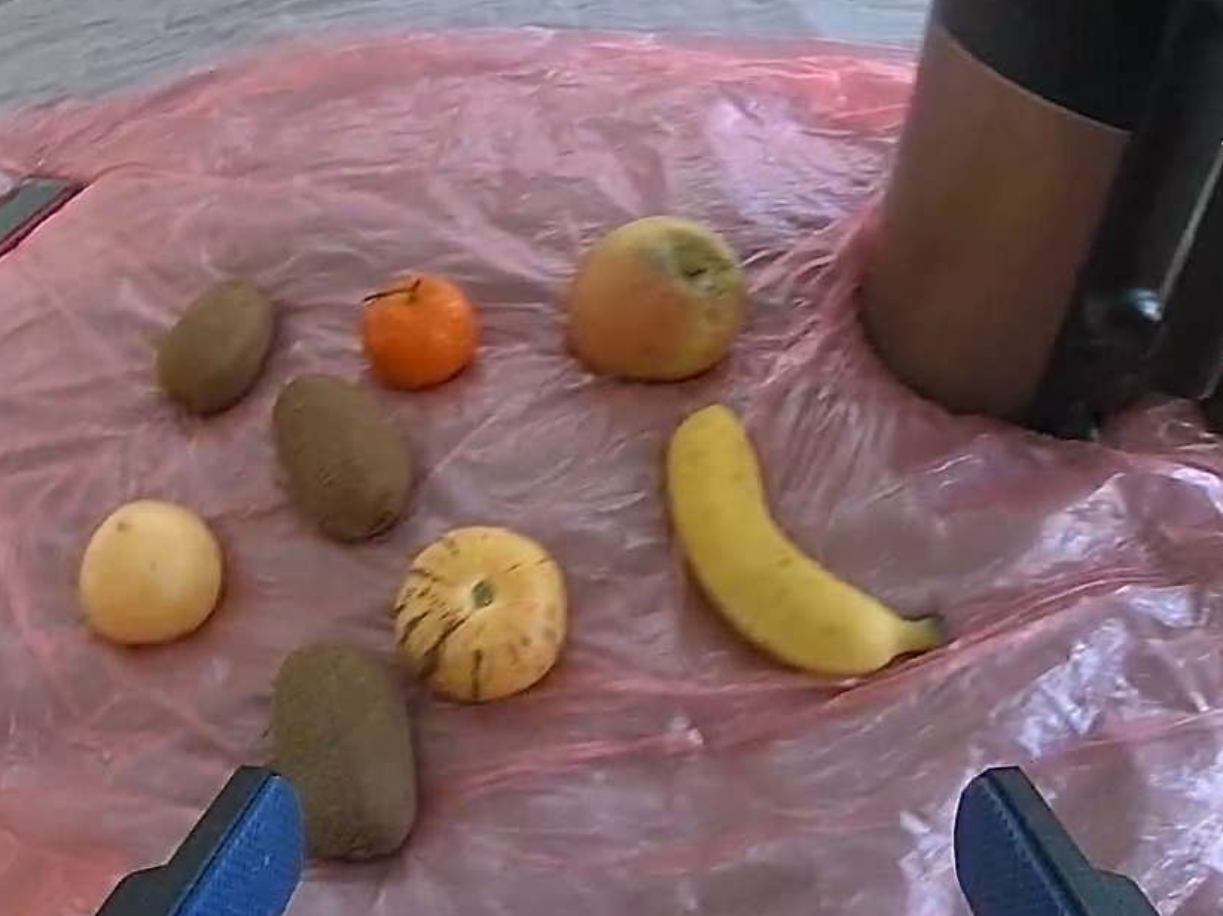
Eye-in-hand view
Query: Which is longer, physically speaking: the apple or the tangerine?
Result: The apple.
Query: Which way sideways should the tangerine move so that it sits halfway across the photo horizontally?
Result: Right.
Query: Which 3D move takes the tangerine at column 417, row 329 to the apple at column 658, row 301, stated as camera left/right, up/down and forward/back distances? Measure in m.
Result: Right by 0.095 meters, up by 0.009 meters and back by 0.005 meters.
